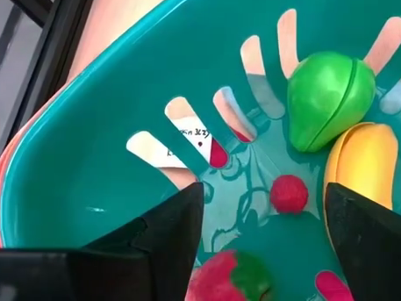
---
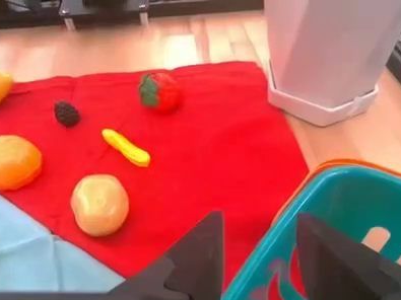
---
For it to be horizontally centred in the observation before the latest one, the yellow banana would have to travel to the left.
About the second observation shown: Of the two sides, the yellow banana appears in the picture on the left.
